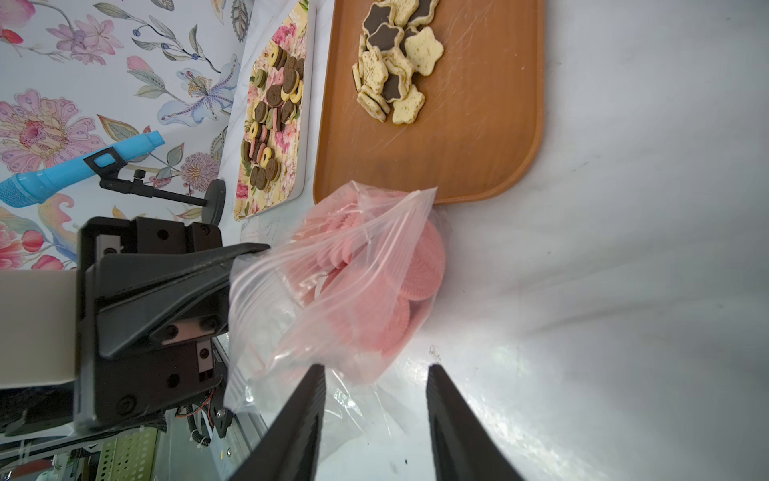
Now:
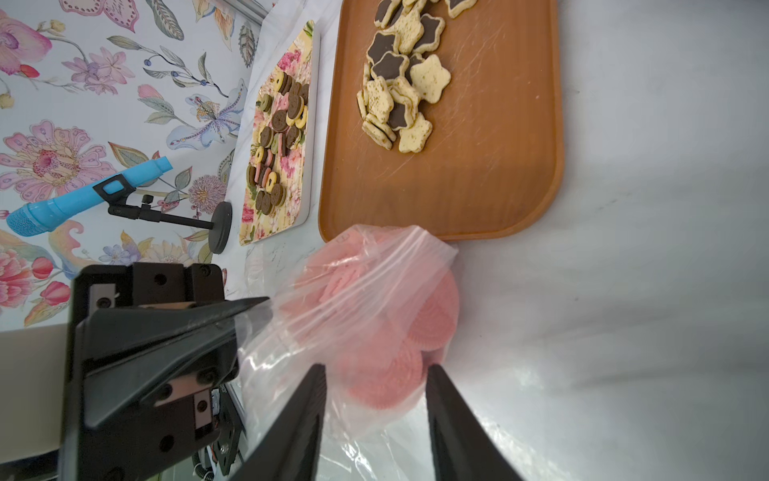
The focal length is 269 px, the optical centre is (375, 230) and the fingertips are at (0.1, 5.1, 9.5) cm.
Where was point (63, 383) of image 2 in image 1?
[76, 322]
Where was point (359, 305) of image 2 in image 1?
[356, 250]
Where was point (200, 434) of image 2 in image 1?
[203, 377]
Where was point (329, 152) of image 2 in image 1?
[324, 126]
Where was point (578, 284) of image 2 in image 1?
[551, 238]
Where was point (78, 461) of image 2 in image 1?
[94, 386]
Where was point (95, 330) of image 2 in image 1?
[105, 272]
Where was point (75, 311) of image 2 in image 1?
[85, 259]
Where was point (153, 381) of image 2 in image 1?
[162, 316]
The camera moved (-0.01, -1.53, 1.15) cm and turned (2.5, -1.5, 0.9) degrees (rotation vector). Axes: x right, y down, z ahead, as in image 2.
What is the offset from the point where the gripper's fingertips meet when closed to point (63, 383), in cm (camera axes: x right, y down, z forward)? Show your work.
Same point in image 1: (76, 322)
Lens distortion: small
Corrected for the turn = (76, 322) rotated by (-2.5, 1.5, -0.9) degrees = (88, 337)
Parallax in y = 337 - 383 = -46 px
Pixels from centre = 337 - 230 = 107 px
Depth = (focal length * move down - pixels from centre * move ahead) / parallax = (269 * (-1.53) - 107 * 1.15) / (-46) = (-411.57 - 123.05) / (-46) = -534.62 / (-46) = 11.6 cm
Right of the camera ≈ -13.4 cm
Down from the camera ≈ 6.2 cm
Offset = (right, down, depth) - fingertips = (-13.4, 6.2, 11.6) - (0.1, 5.1, 9.5) = (-13.5, 1.1, 2.1) cm
Would closing now pinch that exact spot? no
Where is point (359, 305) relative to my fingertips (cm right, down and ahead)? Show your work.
Same point in image 1: (356, 250)
Lens distortion: small
Corrected for the turn = (356, 250) rotated by (-2.5, 1.5, -0.9) degrees = (363, 262)
Parallax in y = 262 - 305 = -43 px
Pixels from centre = 262 - 230 = 32 px
Depth = (focal length * move down - pixels from centre * move ahead) / parallax = (269 * (-1.53) - 32 * 1.15) / (-43) = (-411.57 - 36.8) / (-43) = -448.37 / (-43) = 10.4 cm
Right of the camera ≈ -0.6 cm
Down from the camera ≈ 2.7 cm
Offset = (right, down, depth) - fingertips = (-0.6, 2.7, 10.4) - (0.1, 5.1, 9.5) = (-0.7, -2.4, 0.9) cm
Would closing now pinch that exact spot? no
